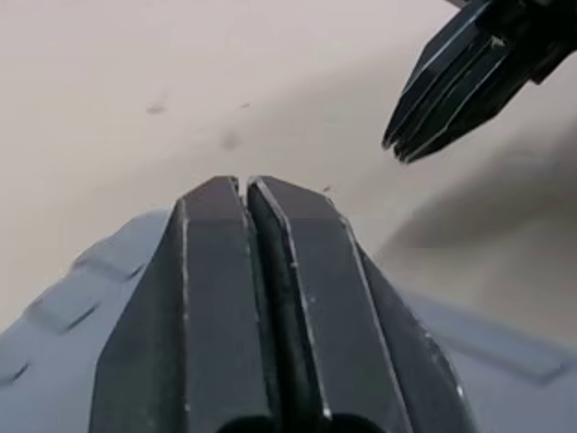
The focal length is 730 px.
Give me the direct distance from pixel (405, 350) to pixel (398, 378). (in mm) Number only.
3
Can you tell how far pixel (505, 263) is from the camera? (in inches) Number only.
12
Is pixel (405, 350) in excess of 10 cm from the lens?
no
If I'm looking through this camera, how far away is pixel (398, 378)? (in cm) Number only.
6
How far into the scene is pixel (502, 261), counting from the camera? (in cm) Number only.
30
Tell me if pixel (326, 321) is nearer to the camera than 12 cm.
yes
